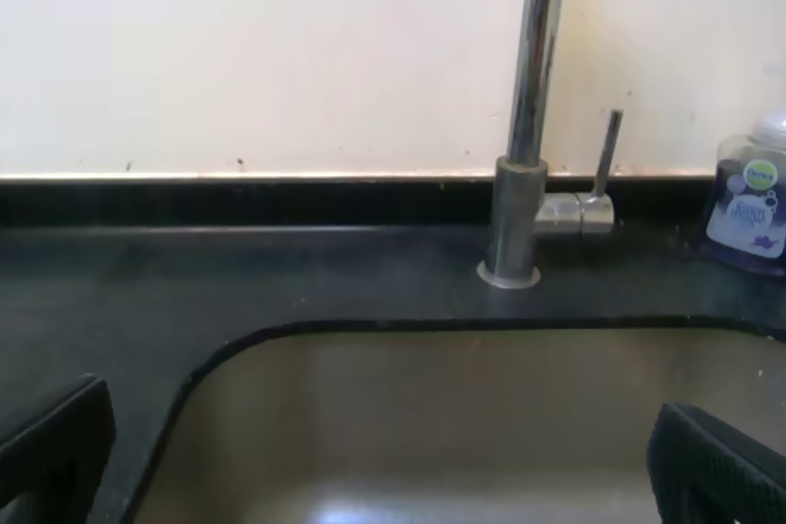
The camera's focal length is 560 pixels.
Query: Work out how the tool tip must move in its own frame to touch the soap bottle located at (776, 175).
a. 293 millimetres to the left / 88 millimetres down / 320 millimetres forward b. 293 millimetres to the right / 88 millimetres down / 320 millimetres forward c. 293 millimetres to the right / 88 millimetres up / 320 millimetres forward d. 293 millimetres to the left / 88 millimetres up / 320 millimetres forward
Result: b
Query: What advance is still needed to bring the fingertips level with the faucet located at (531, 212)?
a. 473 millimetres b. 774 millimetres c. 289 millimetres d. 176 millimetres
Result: c
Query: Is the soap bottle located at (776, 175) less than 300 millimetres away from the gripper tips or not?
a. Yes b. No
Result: b
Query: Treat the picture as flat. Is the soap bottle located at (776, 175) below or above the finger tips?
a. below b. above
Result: b
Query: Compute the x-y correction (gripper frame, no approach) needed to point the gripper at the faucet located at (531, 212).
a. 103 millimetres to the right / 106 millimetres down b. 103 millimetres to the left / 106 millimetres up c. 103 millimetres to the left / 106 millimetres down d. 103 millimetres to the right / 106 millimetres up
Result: a
